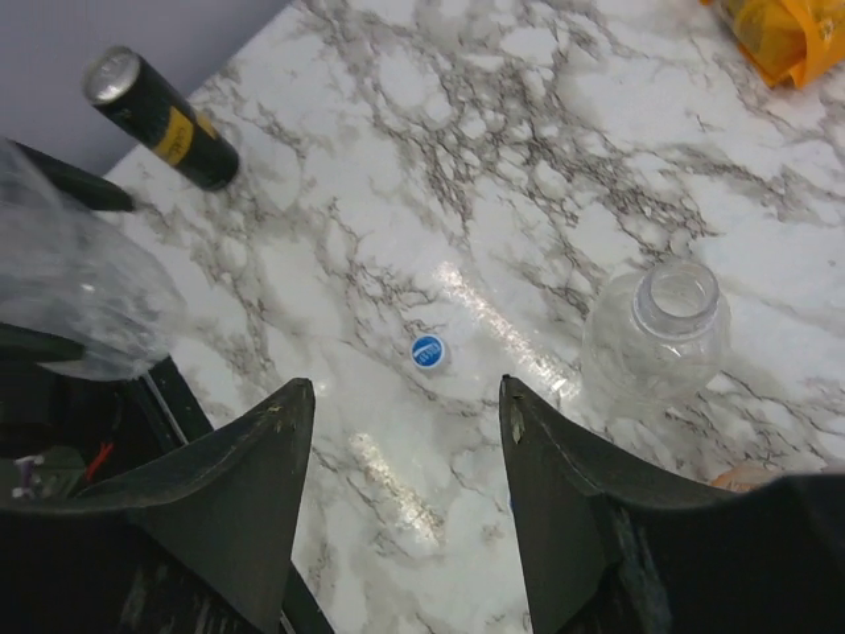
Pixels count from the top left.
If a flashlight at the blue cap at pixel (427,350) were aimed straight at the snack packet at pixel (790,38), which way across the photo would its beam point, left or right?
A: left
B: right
B: right

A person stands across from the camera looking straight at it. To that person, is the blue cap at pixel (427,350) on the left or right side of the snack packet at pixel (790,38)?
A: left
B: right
B: right

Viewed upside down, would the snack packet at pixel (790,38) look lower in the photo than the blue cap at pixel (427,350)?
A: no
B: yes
B: yes

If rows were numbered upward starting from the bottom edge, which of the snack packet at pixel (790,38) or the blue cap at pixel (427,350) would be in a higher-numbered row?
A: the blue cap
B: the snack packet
B: the snack packet

